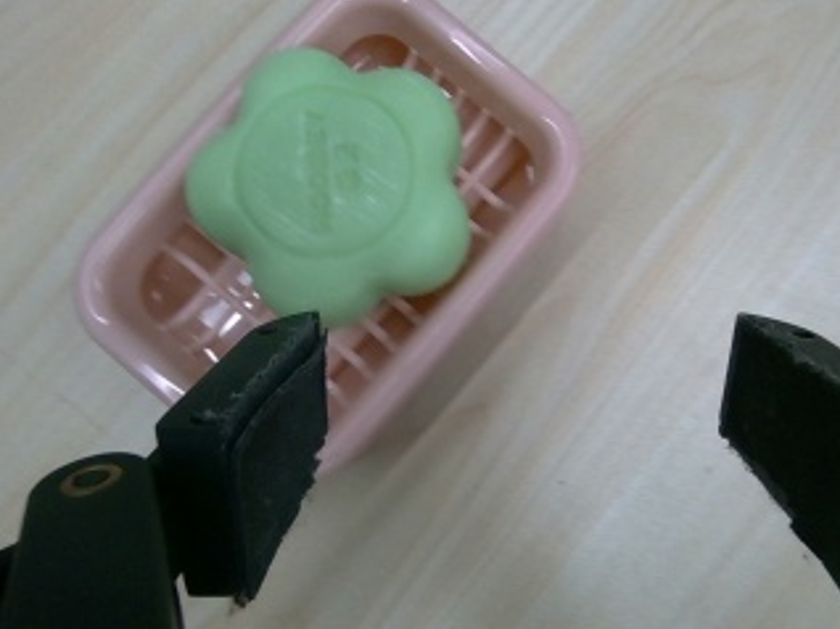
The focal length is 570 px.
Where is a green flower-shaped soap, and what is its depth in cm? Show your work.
Location: (328, 181)
Endpoints: (193, 157), (468, 220)
Span in pixels = √((468 − 193)² + (220 − 157)²) = 282 px
Physical span ≈ 6.3 cm
Depth = focal length × physical span / span in pixels = 570 × 6.3 / 282 = 12.7 cm
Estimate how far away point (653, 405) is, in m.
0.17
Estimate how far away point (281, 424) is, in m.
0.08
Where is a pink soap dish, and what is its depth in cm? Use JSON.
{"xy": [479, 276], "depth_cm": 14.3}
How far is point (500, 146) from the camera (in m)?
0.17
